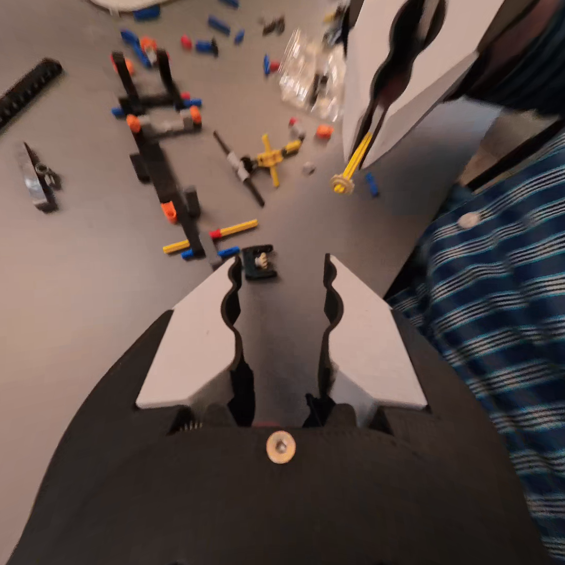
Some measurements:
From where this photo was taken, how far away is the black toothed beam near column 27, row 88 in inches? Use a full sentence.
From the look of it, the black toothed beam near column 27, row 88 is 7.0 inches from the camera.
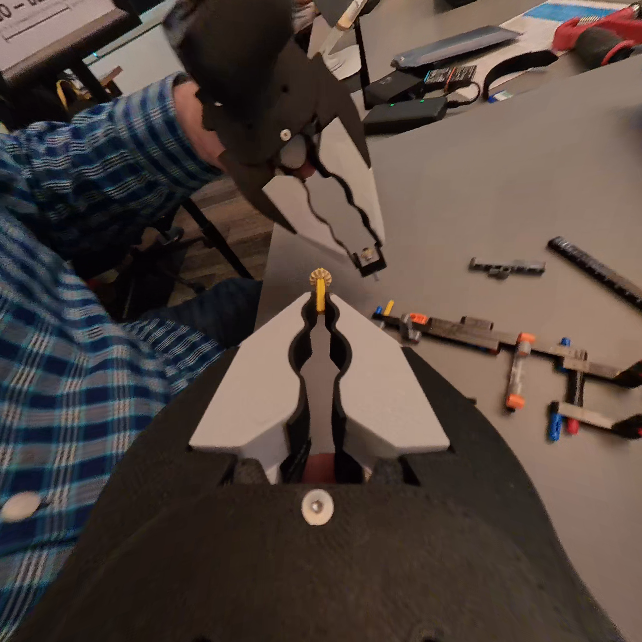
From where this photo was taken, how far away is the tan gear near column 319, row 276 in inches? Use a full sentence.
From the look of it, the tan gear near column 319, row 276 is 6.0 inches from the camera.
